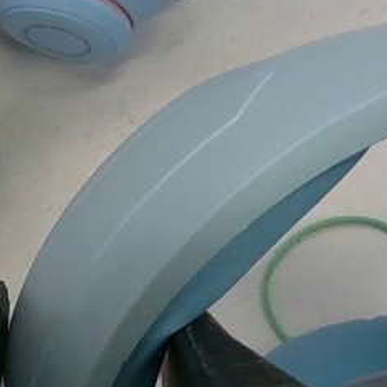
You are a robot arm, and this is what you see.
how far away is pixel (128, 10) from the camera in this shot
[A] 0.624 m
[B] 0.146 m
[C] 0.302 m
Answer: C
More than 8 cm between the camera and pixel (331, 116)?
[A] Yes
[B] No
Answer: A
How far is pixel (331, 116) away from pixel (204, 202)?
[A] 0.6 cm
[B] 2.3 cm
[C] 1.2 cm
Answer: B
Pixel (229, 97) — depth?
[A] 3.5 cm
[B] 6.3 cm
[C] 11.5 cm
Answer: C
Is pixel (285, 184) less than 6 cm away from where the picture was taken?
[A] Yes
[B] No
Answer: B
